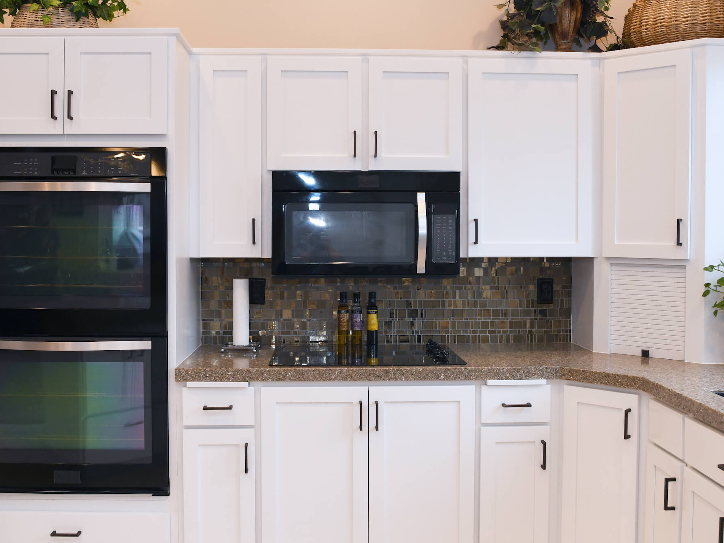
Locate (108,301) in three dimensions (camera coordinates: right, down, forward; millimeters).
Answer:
(-920, 110, 1985)

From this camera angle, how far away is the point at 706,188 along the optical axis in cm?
204

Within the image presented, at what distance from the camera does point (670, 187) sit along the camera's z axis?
209 cm

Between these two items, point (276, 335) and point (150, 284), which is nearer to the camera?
point (150, 284)

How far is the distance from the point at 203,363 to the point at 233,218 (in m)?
0.59

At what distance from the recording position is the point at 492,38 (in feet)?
8.33

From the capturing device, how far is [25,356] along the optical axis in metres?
1.98

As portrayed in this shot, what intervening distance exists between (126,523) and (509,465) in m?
1.42

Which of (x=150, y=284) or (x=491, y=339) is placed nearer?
(x=150, y=284)

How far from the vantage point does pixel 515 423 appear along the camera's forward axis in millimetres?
2037

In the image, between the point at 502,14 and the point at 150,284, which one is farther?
the point at 502,14

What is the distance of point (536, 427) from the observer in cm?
203

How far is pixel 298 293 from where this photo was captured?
252 centimetres

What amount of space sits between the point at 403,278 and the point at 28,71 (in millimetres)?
1685

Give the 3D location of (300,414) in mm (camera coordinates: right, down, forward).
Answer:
(-225, 527, 2009)

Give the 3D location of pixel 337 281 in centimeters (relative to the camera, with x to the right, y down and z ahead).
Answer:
(-11, 5, 252)

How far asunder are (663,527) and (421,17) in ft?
7.41

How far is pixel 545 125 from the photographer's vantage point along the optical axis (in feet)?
7.33

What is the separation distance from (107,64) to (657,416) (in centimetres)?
226

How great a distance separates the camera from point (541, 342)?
101 inches

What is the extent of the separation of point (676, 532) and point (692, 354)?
0.72m
